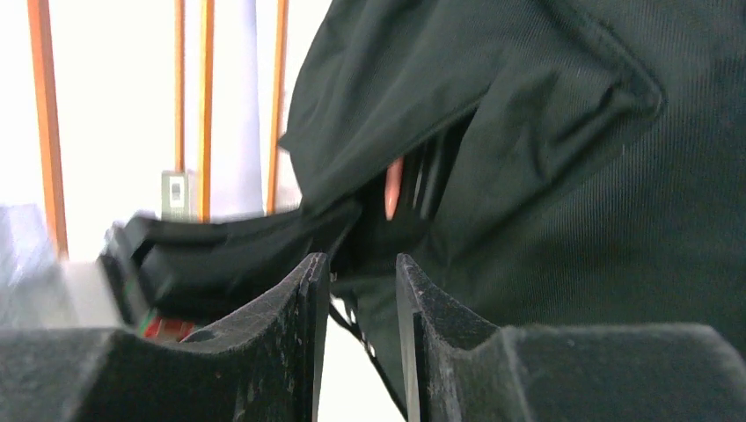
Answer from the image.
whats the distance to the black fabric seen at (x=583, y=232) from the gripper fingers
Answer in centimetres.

10.2

